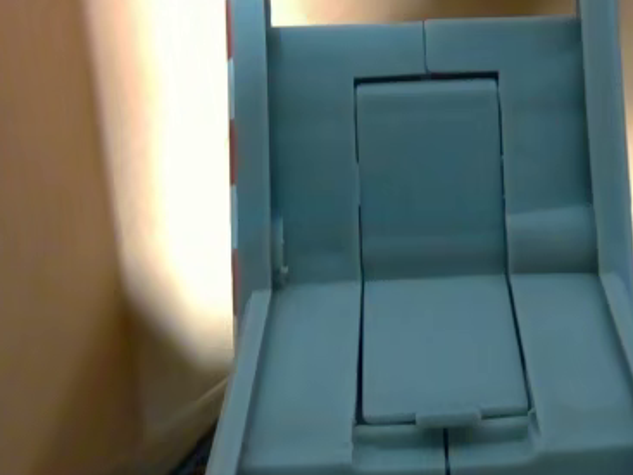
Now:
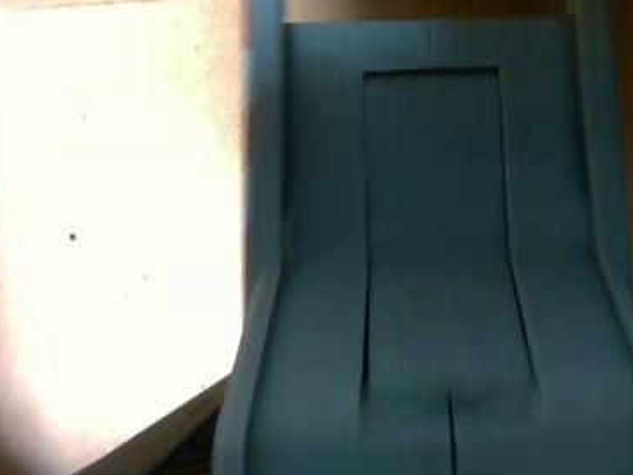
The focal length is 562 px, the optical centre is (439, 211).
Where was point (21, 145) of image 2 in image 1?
[212, 68]
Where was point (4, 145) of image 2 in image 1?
[198, 68]
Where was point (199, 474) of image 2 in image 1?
on the gripper
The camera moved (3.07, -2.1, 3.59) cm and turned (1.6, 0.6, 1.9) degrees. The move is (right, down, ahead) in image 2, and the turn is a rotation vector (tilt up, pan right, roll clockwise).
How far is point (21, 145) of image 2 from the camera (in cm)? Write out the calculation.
Match in image 1: (212, 68)
Lens distortion: small
With the camera's turn undone = (212, 68) rotated by (-1.6, -0.6, -1.9) degrees = (202, 92)
Shift in x = 202 - 21 = 181 px
Pixels from centre = 202 - 439 = -237 px
Depth = (focal length × move right - pixels from centre × move ahead) / shift = (562 × 3.07 - (-237) × 3.59) / 181 = (1725.34 - (-850.83)) / 181 = 2576.17 / 181 = 14.2 cm
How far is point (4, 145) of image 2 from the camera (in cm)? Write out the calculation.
Match in image 1: (198, 68)
Lens distortion: too large to triangulate
Estimated depth ≈ 14.0 cm
